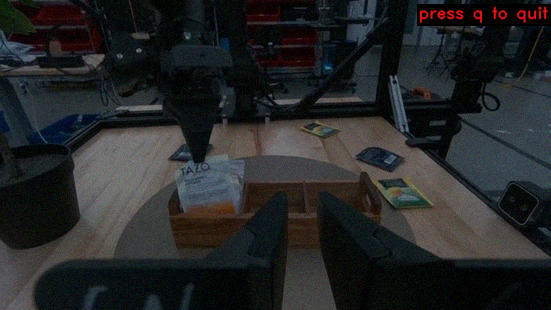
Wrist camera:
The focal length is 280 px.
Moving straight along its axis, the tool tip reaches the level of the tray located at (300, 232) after 7 inches.
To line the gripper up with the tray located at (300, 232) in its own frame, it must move 5 inches down.
